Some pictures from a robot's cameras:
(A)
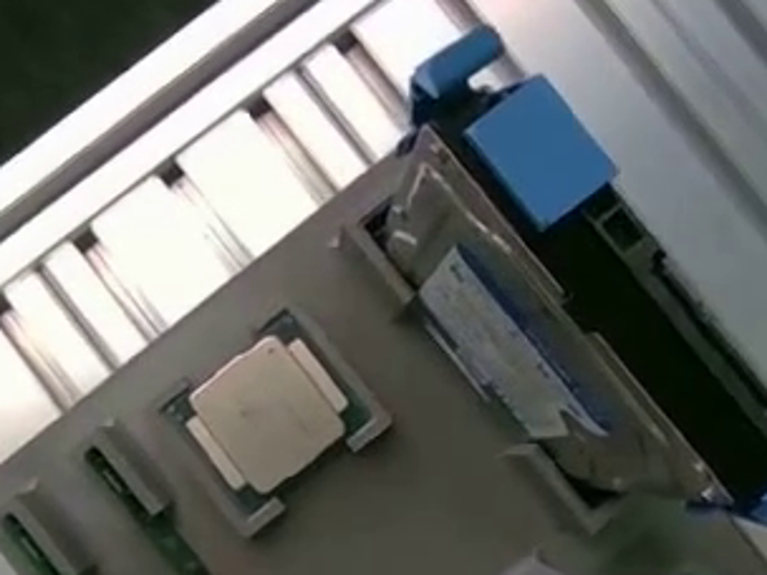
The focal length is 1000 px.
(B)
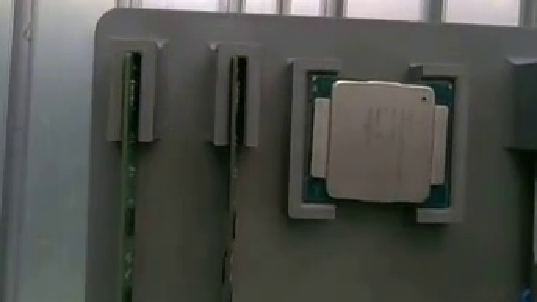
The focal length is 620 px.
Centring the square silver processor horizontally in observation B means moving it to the left.
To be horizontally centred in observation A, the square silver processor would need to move right.
